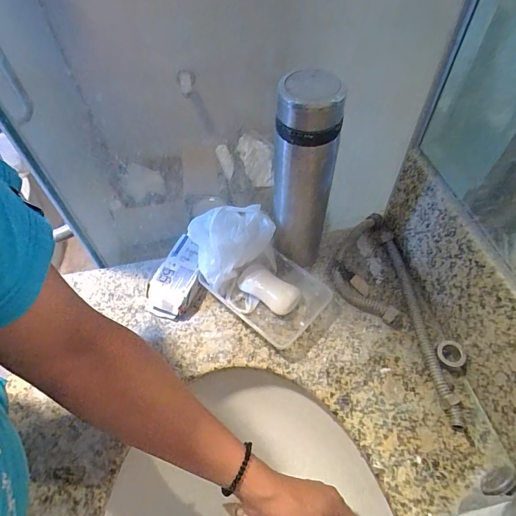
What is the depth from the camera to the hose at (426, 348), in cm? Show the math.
Opposite edges: (367, 217), (461, 432)
True size across the line of sight ≈ 33.6 cm
Apparent size = √((461 - 367)² + (432 - 217)²) = 235 px
Focal length ≈ 350 px
Depth = focal length × true size / apparent size = 350 × 33.6 / 235 = 50.0 cm
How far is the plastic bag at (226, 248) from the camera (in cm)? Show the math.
Opposite edges: (197, 256), (275, 229)
True size across the line of sight ≈ 11.8 cm
Apparent size = √((275 - 197)² + (256 - 229)²) = 83 px
Depth = focal length × true size / apparent size = 350 × 11.8 / 83 = 49.8 cm
